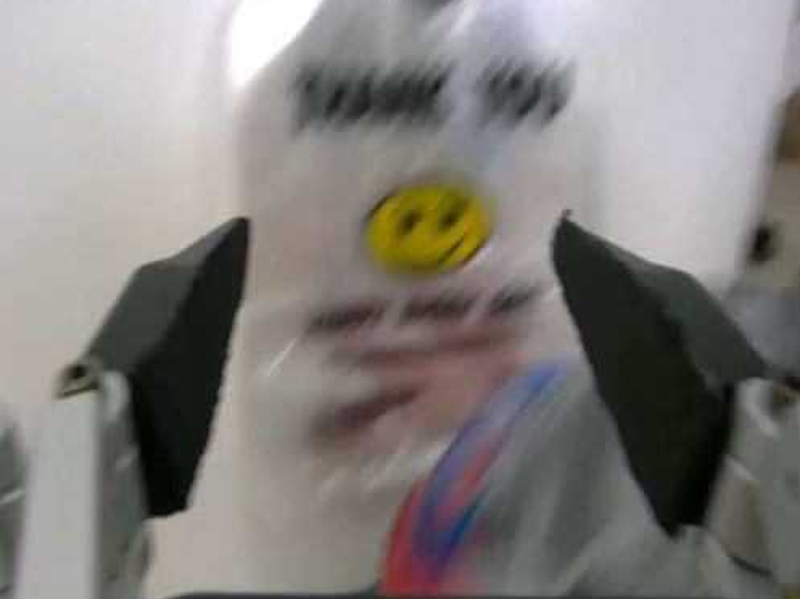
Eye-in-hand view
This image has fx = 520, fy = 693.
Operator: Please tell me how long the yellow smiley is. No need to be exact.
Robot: 11 cm
